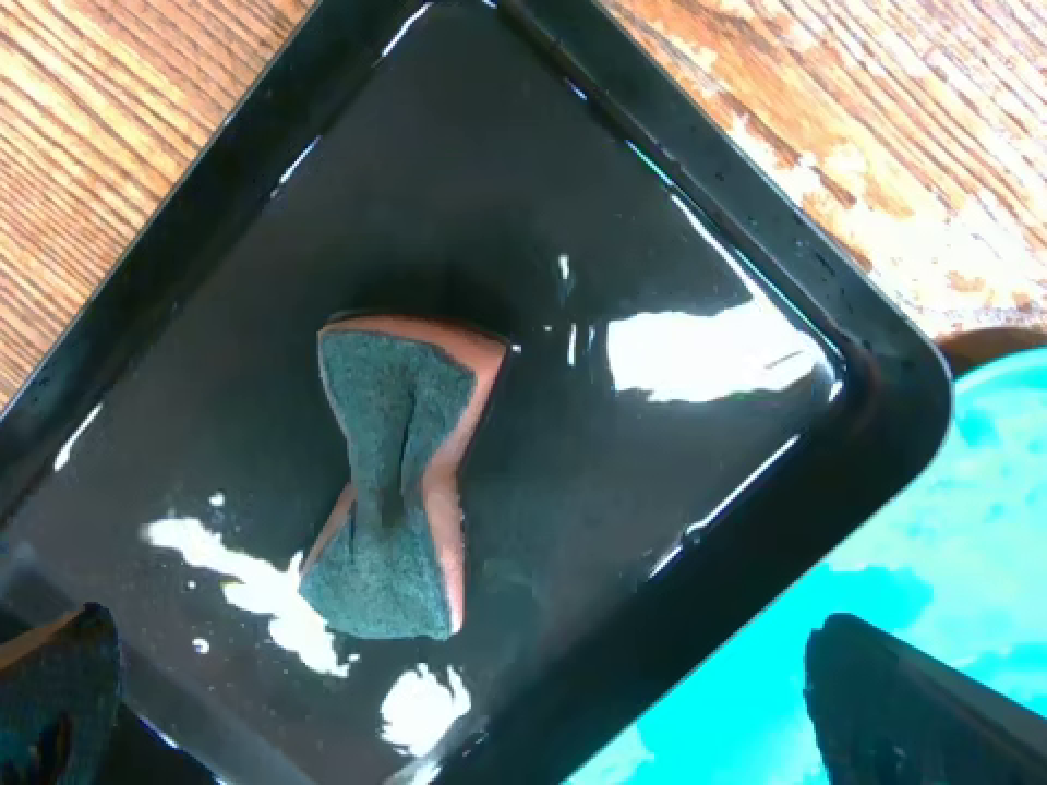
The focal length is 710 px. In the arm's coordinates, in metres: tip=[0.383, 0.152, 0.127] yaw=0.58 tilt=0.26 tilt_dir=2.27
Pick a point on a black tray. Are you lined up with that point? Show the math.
Black tray: pixel (203, 286)
Going straight down, the gripper lands at: (475, 429)
Gap right in the image: about -0.084 m
Gap up in the image: about 0.041 m
Image right, in the arm's axes = (cos(yaw), sin(yaw)) = (cos(0.58), sin(0.58)) = (0.836, 0.548)
Image up, in the arm's axes = (-sin(yaw), cos(yaw)) = (-0.548, 0.836)
Move = gap right * image right + gap up * image up = -0.084 * (0.836, 0.548) + 0.041 * (-0.548, 0.836) = (-0.093, -0.012) m
Goal = tip + move = (0.383, 0.152) + (-0.093, -0.012) = (0.290, 0.140) m
Length of the move = sqrt((-0.093)^2 + (-0.012)^2) = 0.094 m
Lined up (within 0.02 m)? 0.094 >= 0.02, so no
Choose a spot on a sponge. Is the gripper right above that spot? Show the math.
Sponge: pixel (393, 480)
Going straight down, the gripper lands at: (475, 429)
Gap right in the image: about -0.023 m
Gap up in the image: about -0.012 m
Image right, in the arm's axes = (cos(yaw), sin(yaw)) = (cos(0.58), sin(0.58)) = (0.836, 0.548)
Image up, in the arm's axes = (-sin(yaw), cos(yaw)) = (-0.548, 0.836)
Move = gap right * image right + gap up * image up = -0.023 * (0.836, 0.548) + (-0.012) * (-0.548, 0.836) = (-0.013, -0.023) m
Goal = tip + move = (0.383, 0.152) + (-0.013, -0.023) = (0.370, 0.129) m
Length of the move = sqrt((-0.013)^2 + (-0.023)^2) = 0.026 m
Lined up (within 0.02 m)? 0.026 >= 0.02, so no
